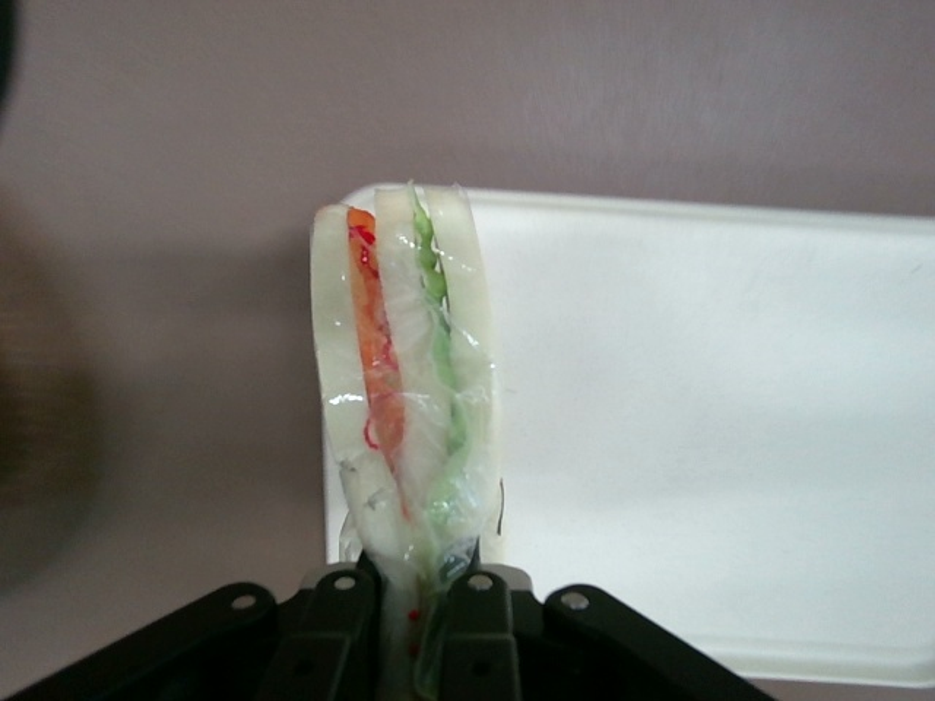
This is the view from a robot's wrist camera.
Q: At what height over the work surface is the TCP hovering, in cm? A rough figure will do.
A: 14
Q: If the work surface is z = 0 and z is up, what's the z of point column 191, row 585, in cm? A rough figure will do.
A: 0
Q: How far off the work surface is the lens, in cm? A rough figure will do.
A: 28
